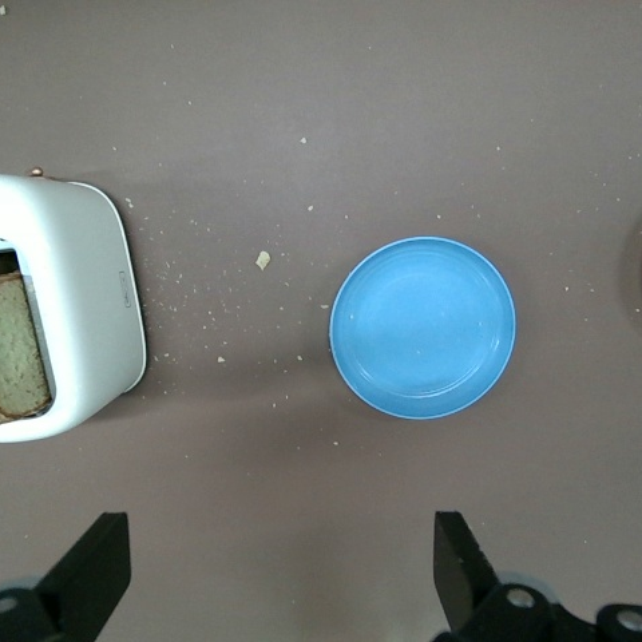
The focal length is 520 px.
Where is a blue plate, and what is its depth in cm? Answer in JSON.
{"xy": [423, 328], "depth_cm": 57.1}
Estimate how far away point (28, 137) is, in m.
0.544
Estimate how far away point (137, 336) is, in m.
0.548
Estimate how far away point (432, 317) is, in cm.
56.9
